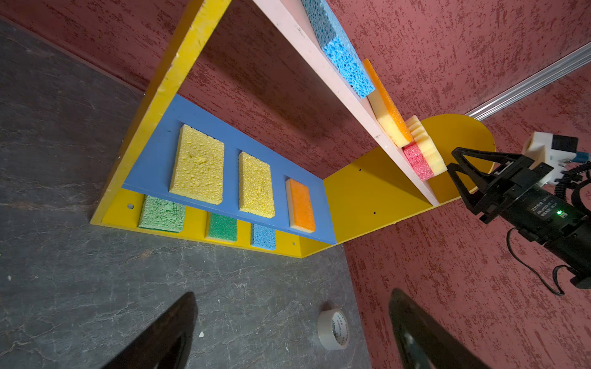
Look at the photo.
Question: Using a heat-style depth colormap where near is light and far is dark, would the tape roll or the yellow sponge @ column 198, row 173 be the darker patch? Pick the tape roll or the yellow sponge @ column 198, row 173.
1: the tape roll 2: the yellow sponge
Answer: 1: the tape roll

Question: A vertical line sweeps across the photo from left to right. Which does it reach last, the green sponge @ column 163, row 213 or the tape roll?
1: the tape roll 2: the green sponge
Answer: 1: the tape roll

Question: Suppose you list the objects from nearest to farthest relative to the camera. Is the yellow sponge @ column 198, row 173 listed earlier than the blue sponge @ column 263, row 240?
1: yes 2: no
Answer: 1: yes

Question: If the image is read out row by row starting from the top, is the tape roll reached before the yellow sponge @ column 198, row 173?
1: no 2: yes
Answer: 1: no

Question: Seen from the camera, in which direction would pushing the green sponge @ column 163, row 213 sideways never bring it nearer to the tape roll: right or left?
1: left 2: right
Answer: 1: left

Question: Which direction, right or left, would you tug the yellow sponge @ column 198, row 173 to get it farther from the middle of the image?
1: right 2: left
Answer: 2: left

